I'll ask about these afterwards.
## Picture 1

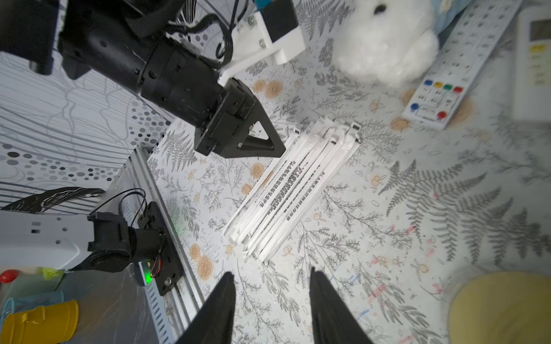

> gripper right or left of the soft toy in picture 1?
Left
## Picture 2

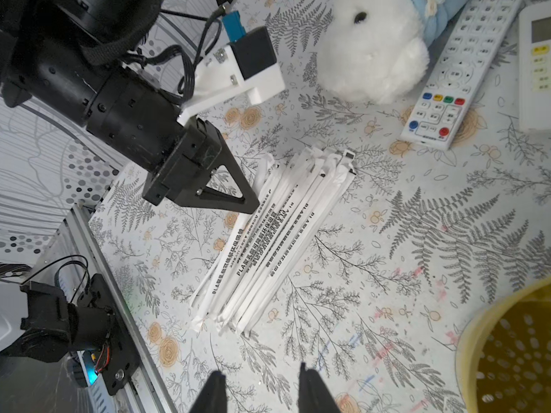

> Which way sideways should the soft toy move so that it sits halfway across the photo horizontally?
Left
